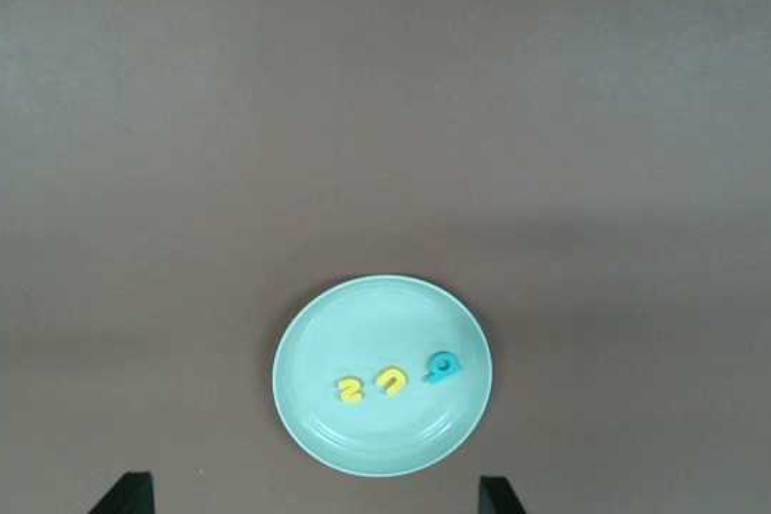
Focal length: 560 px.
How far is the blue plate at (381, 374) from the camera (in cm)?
50.6
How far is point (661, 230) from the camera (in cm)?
49.8
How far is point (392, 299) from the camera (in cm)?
49.9
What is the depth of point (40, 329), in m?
0.497
